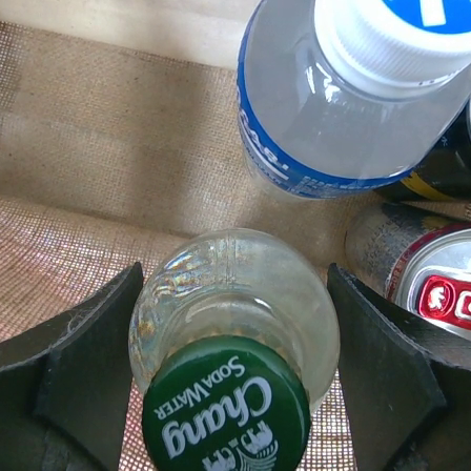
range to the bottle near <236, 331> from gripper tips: 5.9 centimeters
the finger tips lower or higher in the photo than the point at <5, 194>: lower
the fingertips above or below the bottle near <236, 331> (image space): above
